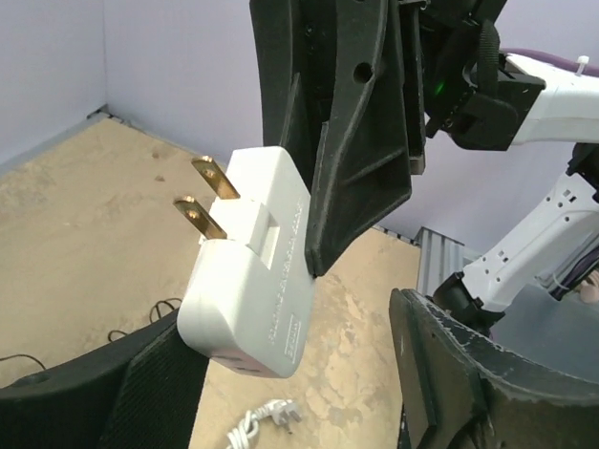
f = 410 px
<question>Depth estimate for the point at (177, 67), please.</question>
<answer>32.5 in.</answer>
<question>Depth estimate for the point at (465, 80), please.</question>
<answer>10.3 in.</answer>
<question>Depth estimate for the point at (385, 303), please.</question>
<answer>27.3 in.</answer>
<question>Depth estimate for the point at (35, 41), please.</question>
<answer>27.4 in.</answer>
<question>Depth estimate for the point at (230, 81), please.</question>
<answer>31.7 in.</answer>
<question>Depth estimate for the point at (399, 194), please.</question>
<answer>7.6 in.</answer>
